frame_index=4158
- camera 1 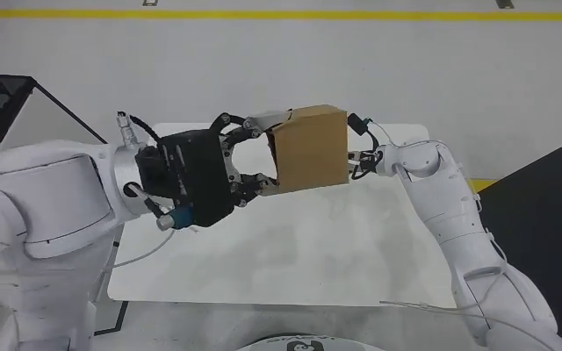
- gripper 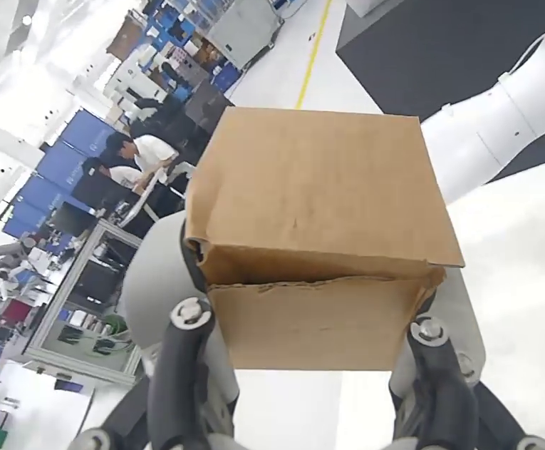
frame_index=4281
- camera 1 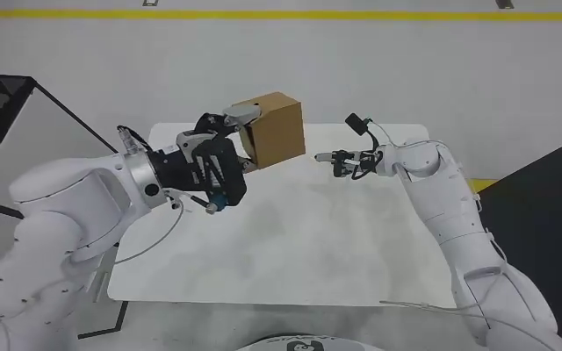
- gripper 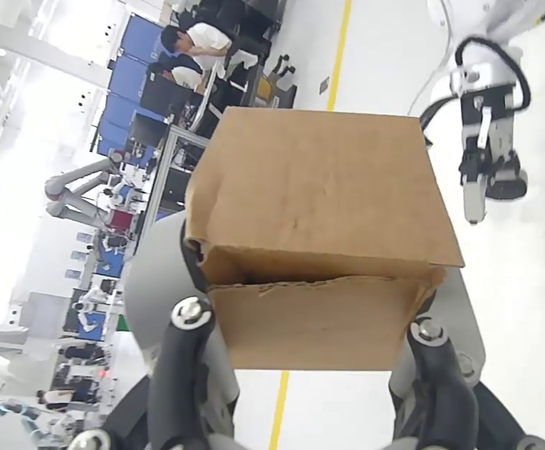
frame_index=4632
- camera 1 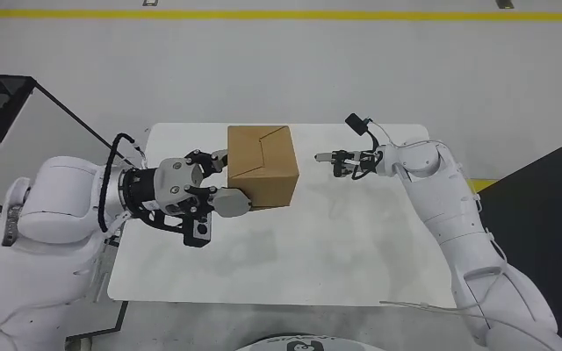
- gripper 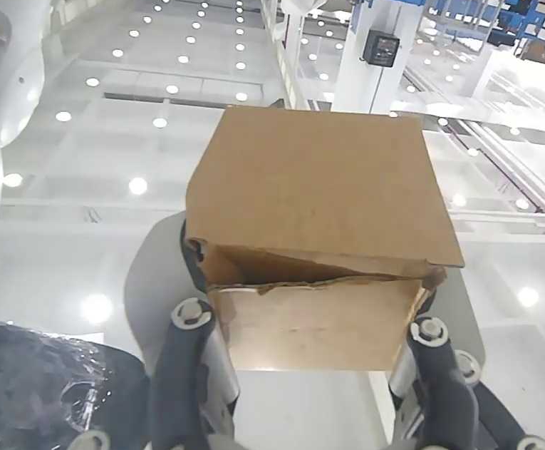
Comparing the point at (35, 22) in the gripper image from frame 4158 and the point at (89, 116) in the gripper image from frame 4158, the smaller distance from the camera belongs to the point at (89, 116) in the gripper image from frame 4158.
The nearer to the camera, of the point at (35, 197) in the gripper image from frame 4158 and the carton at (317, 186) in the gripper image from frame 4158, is the carton at (317, 186) in the gripper image from frame 4158.
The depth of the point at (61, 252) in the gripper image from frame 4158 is 3.48m.
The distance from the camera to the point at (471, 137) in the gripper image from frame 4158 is 0.39m.
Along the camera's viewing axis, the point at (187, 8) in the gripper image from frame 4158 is 6.16m out.
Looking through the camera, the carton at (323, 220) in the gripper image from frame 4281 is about 0.10m away.
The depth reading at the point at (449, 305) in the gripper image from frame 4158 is 0.09m.
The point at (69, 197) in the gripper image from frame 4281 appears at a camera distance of 3.27m.
